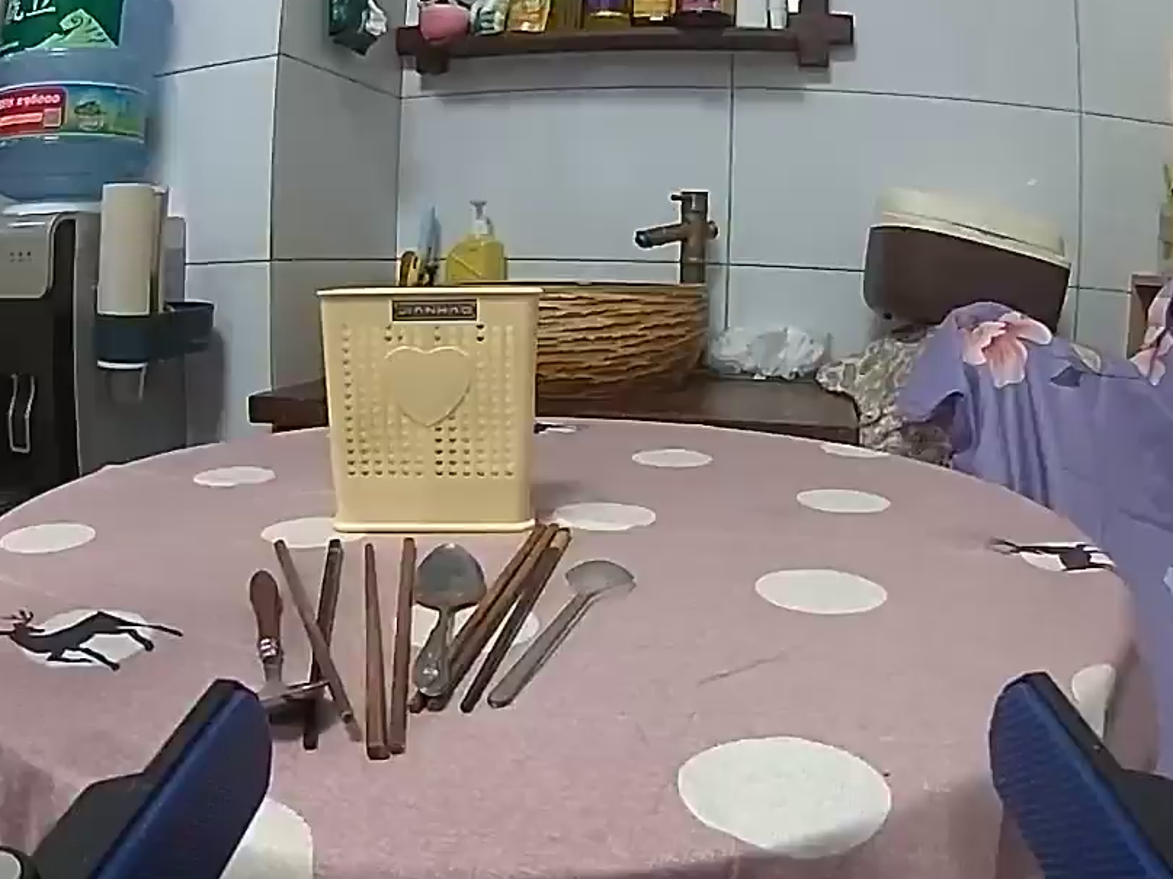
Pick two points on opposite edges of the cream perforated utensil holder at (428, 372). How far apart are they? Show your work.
Physical size: about 13.0 cm
Opposite edges: (329, 411), (534, 407)
Apparent size = sqrt((534 - 329)^2 + (411 - 407)^2) = 205 px
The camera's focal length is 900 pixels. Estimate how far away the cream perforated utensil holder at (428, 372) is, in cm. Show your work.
Depth = focal length * physical size / apparent size = 900 * 13.0 / 205 = 57.1 cm
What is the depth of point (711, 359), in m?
1.39
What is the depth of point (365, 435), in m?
0.55
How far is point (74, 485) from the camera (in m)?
0.62
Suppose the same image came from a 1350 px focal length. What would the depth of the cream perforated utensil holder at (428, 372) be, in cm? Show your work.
Depth = focal length * physical size / apparent size = 1350 * 13.0 / 205 = 85.6 cm
